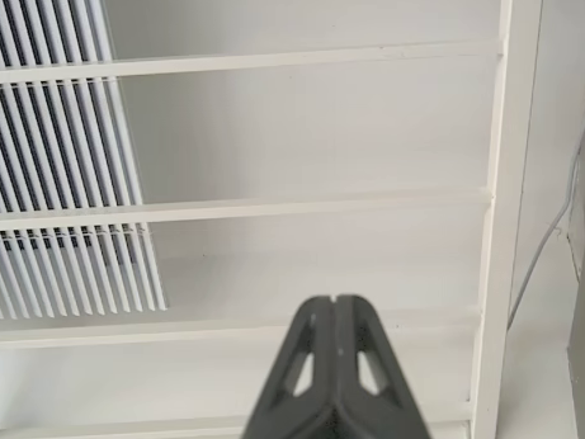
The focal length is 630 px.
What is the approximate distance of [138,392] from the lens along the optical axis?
1.060 m

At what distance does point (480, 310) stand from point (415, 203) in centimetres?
20.6

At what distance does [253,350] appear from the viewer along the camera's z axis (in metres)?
1.075

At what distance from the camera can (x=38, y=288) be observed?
37.56 inches

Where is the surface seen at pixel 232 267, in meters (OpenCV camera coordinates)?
(-0.105, 0.087, 1.140)

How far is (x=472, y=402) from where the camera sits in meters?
0.980

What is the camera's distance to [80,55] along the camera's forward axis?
0.805m

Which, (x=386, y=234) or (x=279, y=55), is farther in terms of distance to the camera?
(x=386, y=234)

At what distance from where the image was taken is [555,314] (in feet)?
3.506

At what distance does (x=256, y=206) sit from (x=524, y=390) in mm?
576

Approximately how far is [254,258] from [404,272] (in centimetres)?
27.4

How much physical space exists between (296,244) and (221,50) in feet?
1.153

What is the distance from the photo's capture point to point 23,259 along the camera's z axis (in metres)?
0.931

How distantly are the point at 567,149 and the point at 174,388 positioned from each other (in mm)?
771

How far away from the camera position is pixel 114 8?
973mm

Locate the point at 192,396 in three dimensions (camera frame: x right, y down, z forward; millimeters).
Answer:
(-169, 303, 1054)

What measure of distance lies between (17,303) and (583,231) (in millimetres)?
898

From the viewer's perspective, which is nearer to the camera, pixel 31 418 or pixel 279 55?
pixel 279 55

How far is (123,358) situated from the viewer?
3.548 ft

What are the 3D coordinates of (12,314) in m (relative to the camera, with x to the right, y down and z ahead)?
(-0.435, 0.148, 0.976)

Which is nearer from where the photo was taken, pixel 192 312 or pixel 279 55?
pixel 279 55
